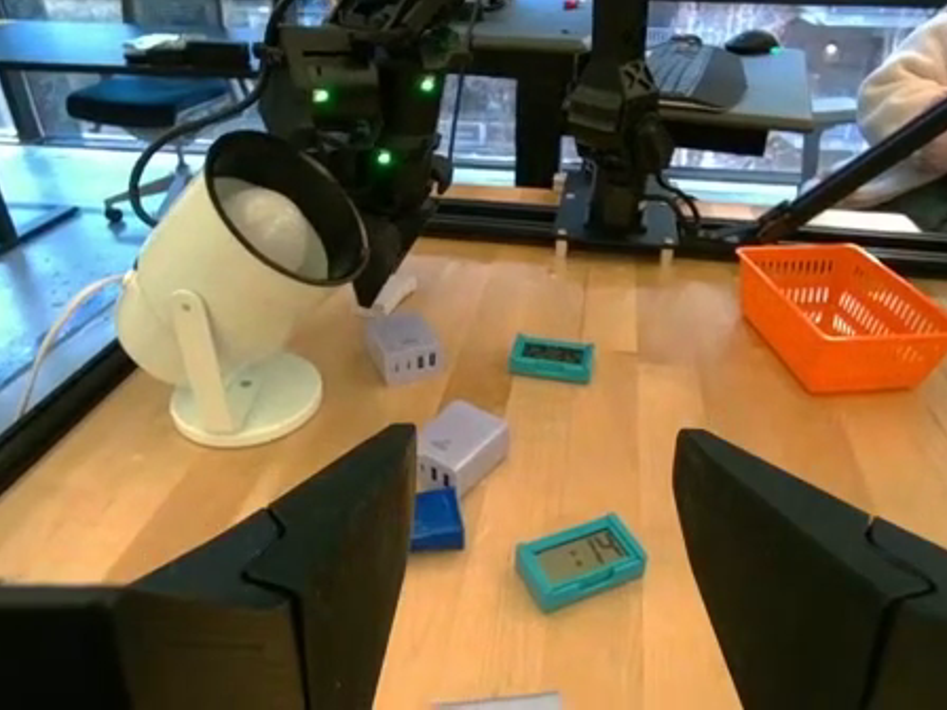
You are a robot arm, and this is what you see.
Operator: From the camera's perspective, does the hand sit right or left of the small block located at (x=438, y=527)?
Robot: right
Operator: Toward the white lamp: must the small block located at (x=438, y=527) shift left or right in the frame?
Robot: left
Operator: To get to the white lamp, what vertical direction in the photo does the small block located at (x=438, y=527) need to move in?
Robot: up
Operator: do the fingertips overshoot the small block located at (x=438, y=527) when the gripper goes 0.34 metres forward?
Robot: yes
